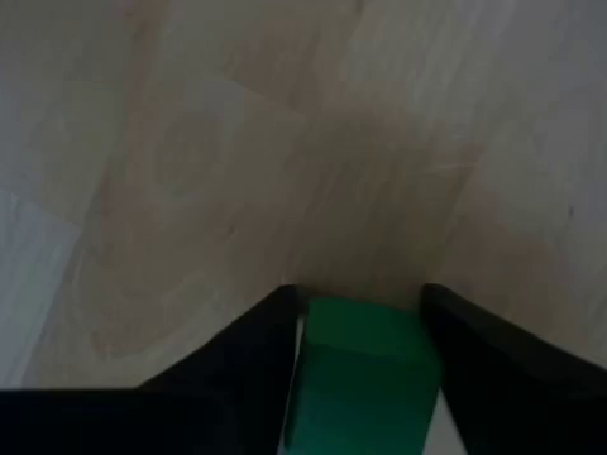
camera-to-spot at (576, 309) distance (cm) = 9.9
3D distance between the spot at (347, 209) and the spot at (61, 373) (cm) = 9.1
depth reading for the spot at (430, 348) (cm) = 8.6
the spot at (120, 247) camera range (cm) = 10.8
